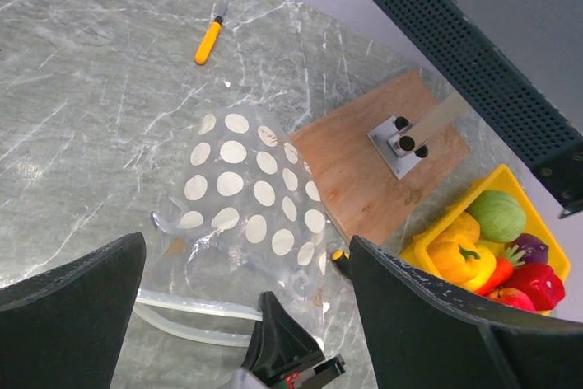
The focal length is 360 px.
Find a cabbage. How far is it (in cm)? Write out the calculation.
Position in the image: (496, 210)
Edge pixels: (481, 193), (513, 240)
Size in pixels = sqrt((513 - 481)^2 + (240 - 193)^2) = 57 px
True size: about 10.0 cm
Depth = focal length * true size / size in pixels = 360 * 10.0 / 57 = 63.2 cm
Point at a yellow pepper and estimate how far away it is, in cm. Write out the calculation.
Position in the image: (454, 255)
Edge pixels: (441, 233), (469, 280)
Size in pixels = sqrt((469 - 441)^2 + (280 - 233)^2) = 55 px
True size: about 7.8 cm
Depth = focal length * true size / size in pixels = 360 * 7.8 / 55 = 51.1 cm
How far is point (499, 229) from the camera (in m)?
0.635
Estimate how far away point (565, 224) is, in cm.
77.8
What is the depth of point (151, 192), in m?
0.429
